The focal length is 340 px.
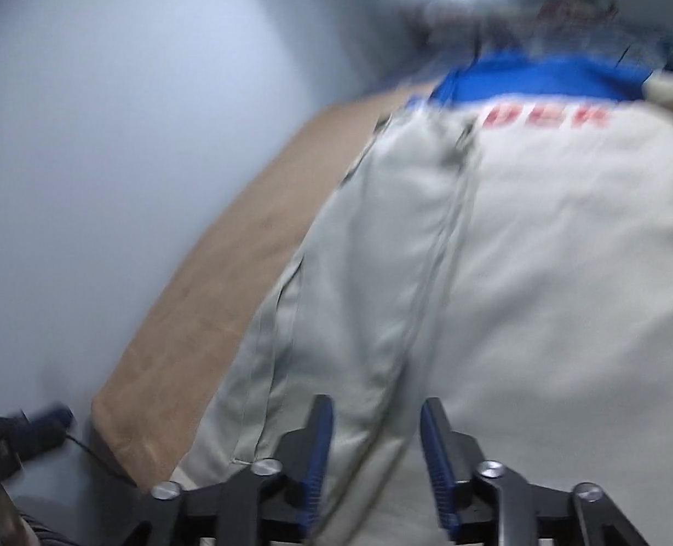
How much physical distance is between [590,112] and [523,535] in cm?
49.3

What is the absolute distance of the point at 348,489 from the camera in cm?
17.7

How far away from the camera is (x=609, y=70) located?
0.319 m

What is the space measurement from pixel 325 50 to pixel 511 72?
468 millimetres

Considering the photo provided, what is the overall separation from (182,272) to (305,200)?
237 mm

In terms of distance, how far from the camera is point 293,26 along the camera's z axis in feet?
2.114

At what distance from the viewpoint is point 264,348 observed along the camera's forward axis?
28.1cm

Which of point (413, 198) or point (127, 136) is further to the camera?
point (127, 136)

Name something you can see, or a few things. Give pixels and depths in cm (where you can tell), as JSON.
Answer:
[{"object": "garment", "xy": [559, 263], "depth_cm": 21.0}, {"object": "blue plug", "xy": [47, 419]}]

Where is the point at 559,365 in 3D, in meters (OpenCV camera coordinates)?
(0.134, 0.053, 0.166)

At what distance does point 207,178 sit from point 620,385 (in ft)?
2.111

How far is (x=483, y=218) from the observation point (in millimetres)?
282

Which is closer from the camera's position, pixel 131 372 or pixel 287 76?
pixel 131 372

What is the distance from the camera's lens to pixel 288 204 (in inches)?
18.96

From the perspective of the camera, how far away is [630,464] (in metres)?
0.103

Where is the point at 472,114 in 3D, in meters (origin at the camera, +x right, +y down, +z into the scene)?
(0.190, -0.238, 0.426)

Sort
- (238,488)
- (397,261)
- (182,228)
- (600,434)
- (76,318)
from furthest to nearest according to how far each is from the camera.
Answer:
(182,228) → (76,318) → (397,261) → (600,434) → (238,488)

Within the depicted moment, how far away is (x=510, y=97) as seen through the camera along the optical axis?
0.425 meters
